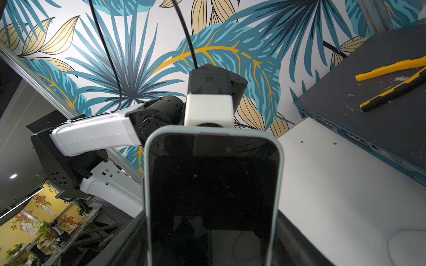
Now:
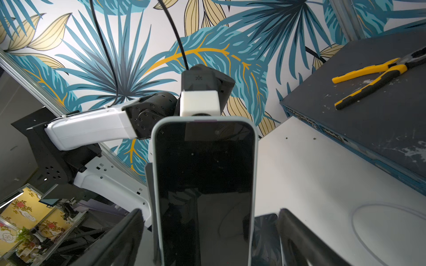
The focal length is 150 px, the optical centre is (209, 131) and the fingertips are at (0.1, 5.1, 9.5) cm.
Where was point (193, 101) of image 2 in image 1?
[200, 107]
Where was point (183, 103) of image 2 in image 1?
[188, 110]
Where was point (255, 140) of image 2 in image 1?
[279, 162]
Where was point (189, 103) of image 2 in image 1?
[196, 110]
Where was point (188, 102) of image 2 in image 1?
[195, 109]
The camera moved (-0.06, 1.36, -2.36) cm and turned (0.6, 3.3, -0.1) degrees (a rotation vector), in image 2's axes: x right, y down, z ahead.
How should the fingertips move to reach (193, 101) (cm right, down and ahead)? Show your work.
Match in image 1: (200, 107)
Lens distortion: small
Without the rotation = (200, 107) rotated by (-0.6, -3.3, 0.1) degrees = (191, 108)
Shift in y = 108 - 101 = 7 px, too small to triangulate
Depth by eye ≈ 12.2 cm
Right of the camera = (x - centre x) · depth / focal length = (193 - 209) · 12.2 / 150 = -1.3 cm
Down from the camera = (y - centre y) · depth / focal length = (101 - 131) · 12.2 / 150 = -2.4 cm
From the fingertips = (right, down, depth) - fingertips = (-1.3, -2.4, 12.2) - (0.1, 5.1, 9.5) = (-1.4, -7.5, 2.7) cm
If I closed now, would that point be between the fingertips? no
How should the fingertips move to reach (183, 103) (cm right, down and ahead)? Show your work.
Match in image 1: (188, 110)
Lens distortion: small
Without the rotation = (188, 110) rotated by (-0.6, -3.3, 0.1) degrees = (179, 111)
Shift in y = 111 - 103 = 8 px, too small to triangulate
Depth by eye ≈ 12.2 cm
Right of the camera ≈ -2.2 cm
Down from the camera ≈ -2.1 cm
From the fingertips = (right, down, depth) - fingertips = (-2.2, -2.1, 12.2) - (0.1, 5.1, 9.5) = (-2.3, -7.2, 2.7) cm
If I closed now, would that point be between the fingertips? no
